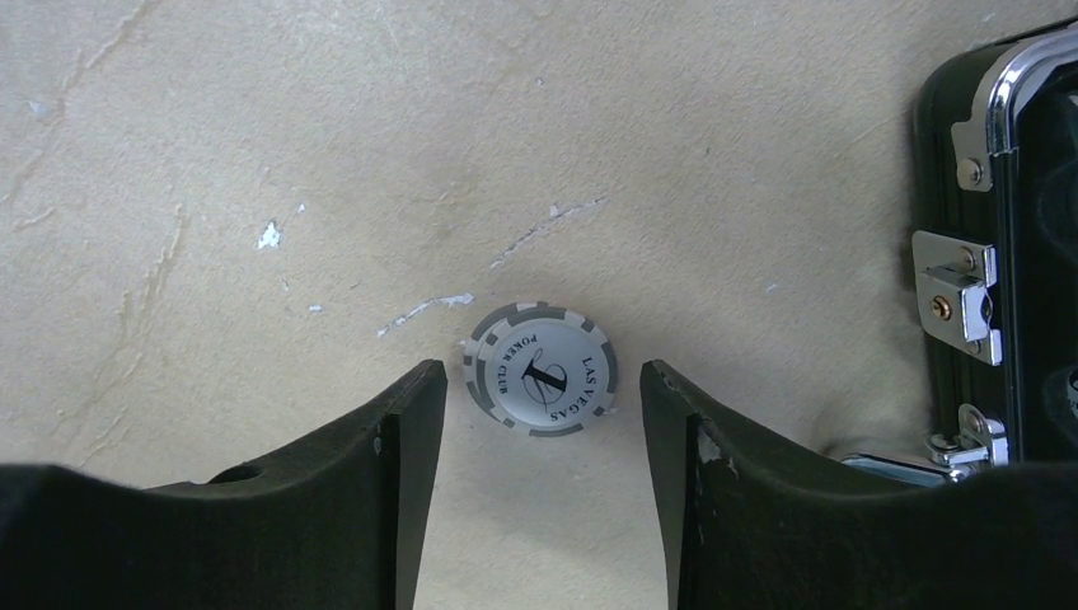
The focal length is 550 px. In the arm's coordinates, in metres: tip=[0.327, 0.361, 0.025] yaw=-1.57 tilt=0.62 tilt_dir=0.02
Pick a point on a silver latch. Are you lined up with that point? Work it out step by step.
Silver latch: pixel (952, 261)
Going straight down, the gripper lands at: (543, 367)
Gap right in the image ≈ 0.094 m
Gap up in the image ≈ 0.033 m
Image right, in the arm's axes = (cos(yaw), sin(yaw)) = (cos(-1.57), sin(-1.57)) = (0.001, -1.000)
Image up, in the arm's axes = (-sin(yaw), cos(yaw)) = (1.000, 0.001)
Move = gap right × image right + gap up × image up = 0.094 × (0.001, -1.000) + 0.033 × (1.000, 0.001) = (0.033, -0.094) m
Goal = tip + move = (0.327, 0.361) + (0.033, -0.094) = (0.360, 0.267) m
Length of the move = √(0.033² + (-0.094)²) = 0.100 m
Lined up (within 0.02 m)? 0.100 ≥ 0.02, so no
